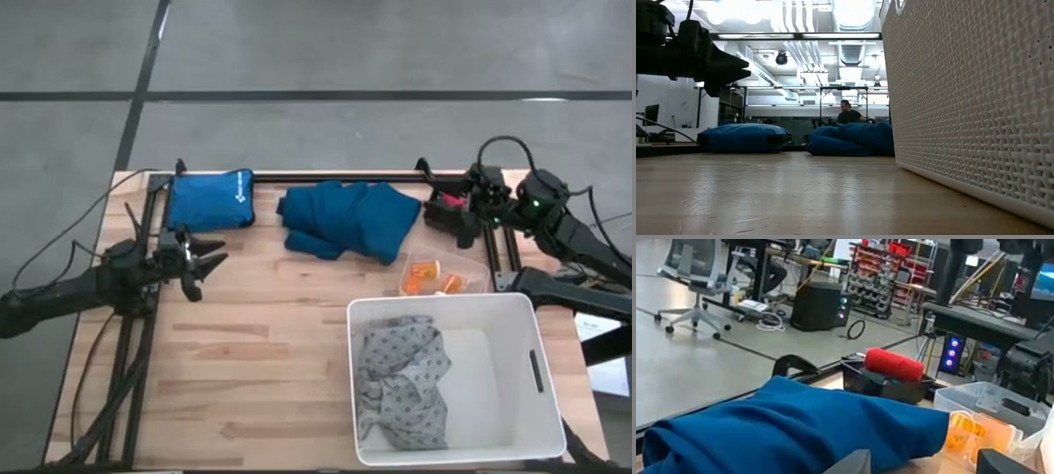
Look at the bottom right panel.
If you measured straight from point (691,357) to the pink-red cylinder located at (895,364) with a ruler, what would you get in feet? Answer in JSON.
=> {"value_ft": 9.2}
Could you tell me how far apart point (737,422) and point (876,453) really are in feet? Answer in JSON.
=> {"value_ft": 0.5}
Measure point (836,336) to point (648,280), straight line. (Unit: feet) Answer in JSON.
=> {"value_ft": 8.2}
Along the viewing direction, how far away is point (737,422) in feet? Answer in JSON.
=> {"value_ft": 1.1}
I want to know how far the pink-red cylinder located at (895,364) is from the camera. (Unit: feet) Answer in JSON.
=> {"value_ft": 2.2}
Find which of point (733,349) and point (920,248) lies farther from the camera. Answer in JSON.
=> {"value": "point (920,248)"}
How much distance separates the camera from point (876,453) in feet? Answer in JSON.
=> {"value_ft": 1.4}
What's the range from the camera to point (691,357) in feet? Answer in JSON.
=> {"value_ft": 10.4}
